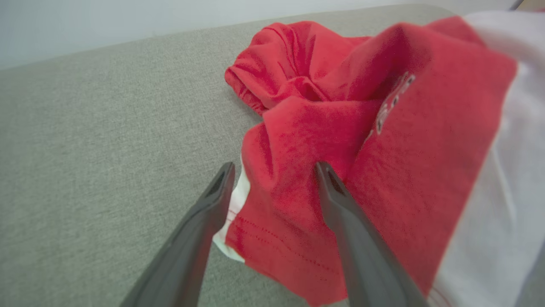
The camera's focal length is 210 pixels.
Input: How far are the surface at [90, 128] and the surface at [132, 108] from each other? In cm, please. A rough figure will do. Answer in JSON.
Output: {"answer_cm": 3}
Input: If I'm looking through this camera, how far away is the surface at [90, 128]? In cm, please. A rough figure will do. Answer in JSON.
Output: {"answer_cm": 15}
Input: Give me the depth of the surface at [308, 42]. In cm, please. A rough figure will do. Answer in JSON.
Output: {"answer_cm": 17}
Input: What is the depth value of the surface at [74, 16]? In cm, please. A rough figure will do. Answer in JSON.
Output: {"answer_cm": 29}
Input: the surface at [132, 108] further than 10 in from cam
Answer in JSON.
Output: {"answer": false}
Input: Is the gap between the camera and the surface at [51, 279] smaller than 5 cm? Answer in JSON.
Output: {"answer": false}
